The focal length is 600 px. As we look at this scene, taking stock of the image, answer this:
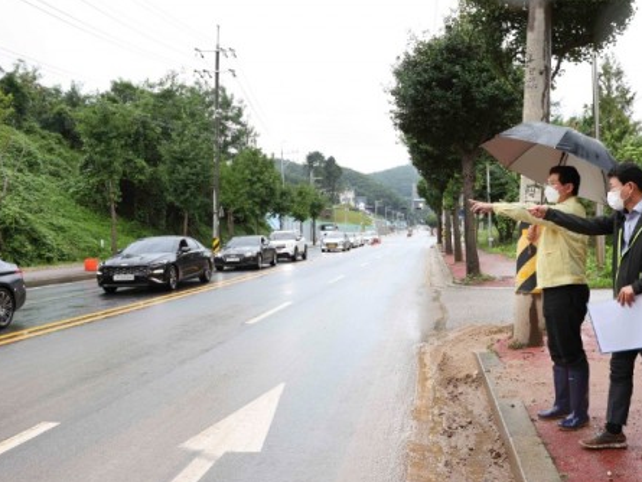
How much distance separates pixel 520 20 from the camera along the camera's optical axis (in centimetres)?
1003

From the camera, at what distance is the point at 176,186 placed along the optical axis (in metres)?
36.9

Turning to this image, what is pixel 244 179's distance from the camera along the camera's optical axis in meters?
46.0

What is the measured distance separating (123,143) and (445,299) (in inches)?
794

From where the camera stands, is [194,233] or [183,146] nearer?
[183,146]

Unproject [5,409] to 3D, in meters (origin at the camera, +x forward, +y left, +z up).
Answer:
(5.25, 2.78, -1.48)

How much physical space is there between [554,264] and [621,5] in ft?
22.8

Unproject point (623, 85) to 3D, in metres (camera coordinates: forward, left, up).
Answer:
(58.31, -29.06, 14.89)

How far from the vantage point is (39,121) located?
135ft

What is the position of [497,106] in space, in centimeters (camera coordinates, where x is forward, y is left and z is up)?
(1657, -482, 369)

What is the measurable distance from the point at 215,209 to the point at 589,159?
2748 centimetres

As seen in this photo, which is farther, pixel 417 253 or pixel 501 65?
pixel 417 253

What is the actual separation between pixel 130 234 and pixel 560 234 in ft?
115

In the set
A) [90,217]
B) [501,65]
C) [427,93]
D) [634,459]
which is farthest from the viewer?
[90,217]

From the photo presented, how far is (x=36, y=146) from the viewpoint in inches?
1420

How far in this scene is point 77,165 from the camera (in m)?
37.3

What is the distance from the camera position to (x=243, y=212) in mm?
50269

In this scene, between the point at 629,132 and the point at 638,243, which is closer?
the point at 638,243

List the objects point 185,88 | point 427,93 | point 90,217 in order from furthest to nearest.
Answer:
point 185,88 → point 90,217 → point 427,93

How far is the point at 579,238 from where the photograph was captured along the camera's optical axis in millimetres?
4454

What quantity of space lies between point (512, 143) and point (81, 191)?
107 feet

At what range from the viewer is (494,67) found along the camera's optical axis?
1125 centimetres

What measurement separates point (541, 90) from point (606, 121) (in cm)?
3889
